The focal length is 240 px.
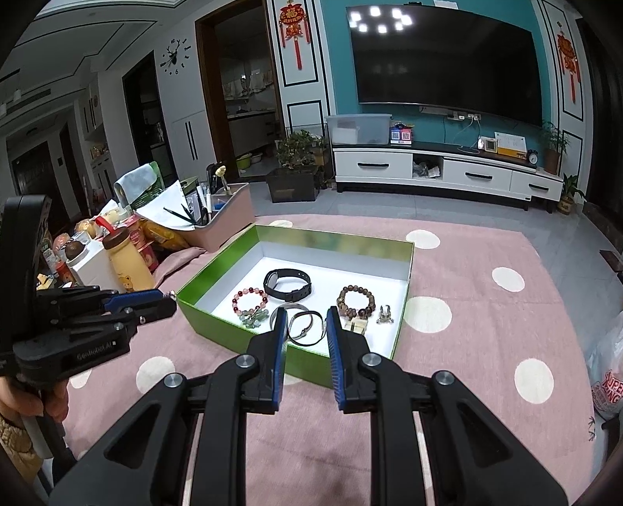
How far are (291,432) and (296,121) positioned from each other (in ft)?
7.33

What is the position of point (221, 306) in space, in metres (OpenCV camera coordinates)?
(-0.143, 0.086, 0.361)

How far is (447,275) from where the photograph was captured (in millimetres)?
358

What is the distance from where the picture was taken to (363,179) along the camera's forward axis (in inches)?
70.22

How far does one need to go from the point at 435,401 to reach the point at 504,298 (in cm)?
35.8

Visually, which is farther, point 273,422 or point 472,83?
point 472,83

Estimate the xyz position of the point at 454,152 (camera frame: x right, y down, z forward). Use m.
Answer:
(1.049, -0.737, 1.434)

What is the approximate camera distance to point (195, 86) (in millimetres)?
1989

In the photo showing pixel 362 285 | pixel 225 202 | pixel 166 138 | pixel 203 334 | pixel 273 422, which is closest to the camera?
pixel 273 422

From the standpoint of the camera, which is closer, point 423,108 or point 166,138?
point 423,108

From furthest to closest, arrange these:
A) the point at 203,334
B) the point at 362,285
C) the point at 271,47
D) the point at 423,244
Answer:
the point at 271,47 > the point at 423,244 > the point at 362,285 > the point at 203,334

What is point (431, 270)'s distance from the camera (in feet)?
1.23

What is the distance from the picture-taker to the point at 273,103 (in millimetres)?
3428

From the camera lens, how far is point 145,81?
2568 mm

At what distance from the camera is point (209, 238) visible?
19.52 inches

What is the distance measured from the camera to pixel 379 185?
1.80 metres

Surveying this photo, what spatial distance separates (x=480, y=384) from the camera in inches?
7.73

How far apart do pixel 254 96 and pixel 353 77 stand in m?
2.59

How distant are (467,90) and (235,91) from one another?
362.5cm

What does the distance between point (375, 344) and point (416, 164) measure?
173.7 cm

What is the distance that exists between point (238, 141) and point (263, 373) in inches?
131.96

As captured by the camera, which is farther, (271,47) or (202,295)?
(271,47)

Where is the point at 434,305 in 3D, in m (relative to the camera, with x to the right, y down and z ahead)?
(0.177, 0.075, 0.312)
